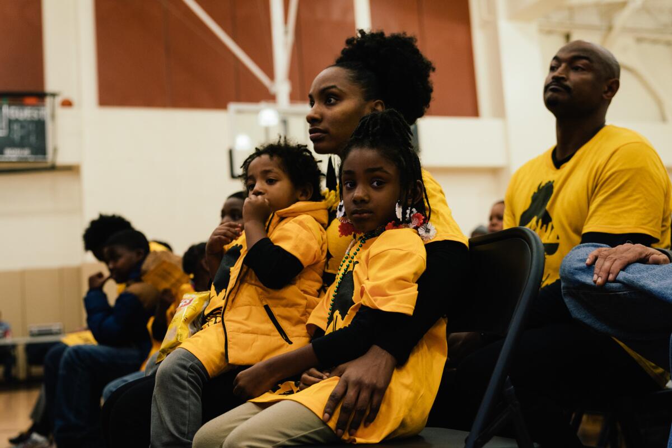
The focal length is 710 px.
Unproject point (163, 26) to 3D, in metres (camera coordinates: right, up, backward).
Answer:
(-2.51, 2.87, -10.26)

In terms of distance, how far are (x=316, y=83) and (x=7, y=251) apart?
9.05m

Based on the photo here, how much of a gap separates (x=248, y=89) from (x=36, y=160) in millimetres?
3135

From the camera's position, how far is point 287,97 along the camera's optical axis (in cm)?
930

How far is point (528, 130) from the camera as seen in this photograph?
11258mm

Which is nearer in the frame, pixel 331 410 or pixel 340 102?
pixel 331 410

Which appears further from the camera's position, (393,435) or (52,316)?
(52,316)

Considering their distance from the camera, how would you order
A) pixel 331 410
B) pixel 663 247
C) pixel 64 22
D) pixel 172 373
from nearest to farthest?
pixel 331 410, pixel 172 373, pixel 663 247, pixel 64 22

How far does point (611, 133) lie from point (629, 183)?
0.26 m

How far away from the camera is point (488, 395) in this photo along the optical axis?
1359 millimetres

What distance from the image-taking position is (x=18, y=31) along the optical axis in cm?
979

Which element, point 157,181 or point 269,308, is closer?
point 269,308

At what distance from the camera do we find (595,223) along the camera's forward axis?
80.4 inches

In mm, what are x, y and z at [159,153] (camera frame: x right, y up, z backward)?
(-2499, 997, -10016)

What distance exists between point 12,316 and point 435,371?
9536mm

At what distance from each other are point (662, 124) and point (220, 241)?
1146 cm

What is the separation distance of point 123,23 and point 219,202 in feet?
9.42

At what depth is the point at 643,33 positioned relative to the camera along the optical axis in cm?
1227

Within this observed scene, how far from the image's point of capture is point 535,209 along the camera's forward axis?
234 centimetres

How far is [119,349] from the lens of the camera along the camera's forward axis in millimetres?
4047

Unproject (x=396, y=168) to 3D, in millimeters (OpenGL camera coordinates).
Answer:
(147, 136, -1721)

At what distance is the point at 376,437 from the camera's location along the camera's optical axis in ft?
4.70

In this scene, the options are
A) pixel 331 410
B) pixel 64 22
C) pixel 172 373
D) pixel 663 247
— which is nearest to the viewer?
pixel 331 410
